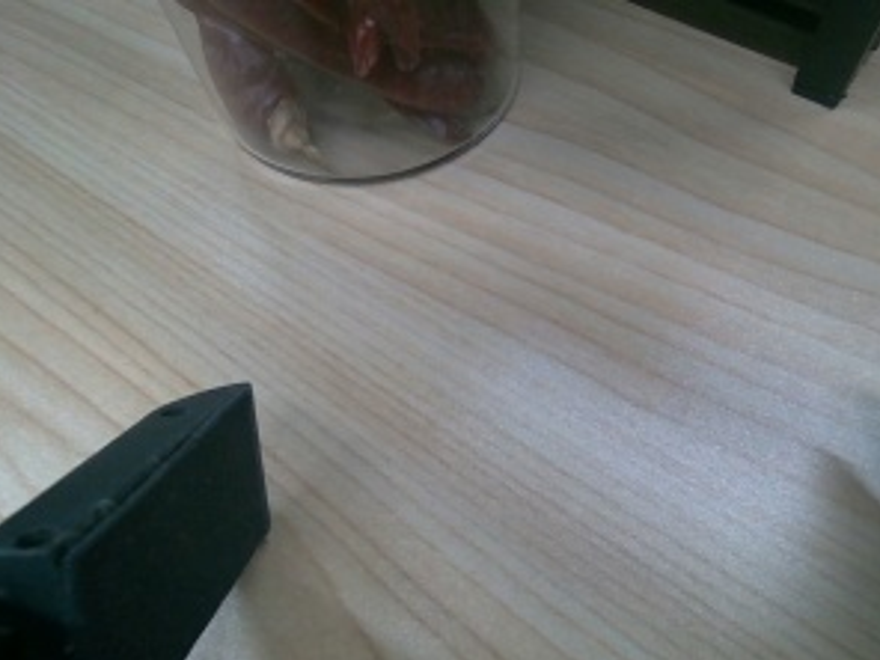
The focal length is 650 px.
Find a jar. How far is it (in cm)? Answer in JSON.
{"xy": [358, 84], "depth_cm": 10.9}
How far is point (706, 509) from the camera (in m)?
0.10
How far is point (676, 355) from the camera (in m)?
0.11
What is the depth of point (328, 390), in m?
0.10
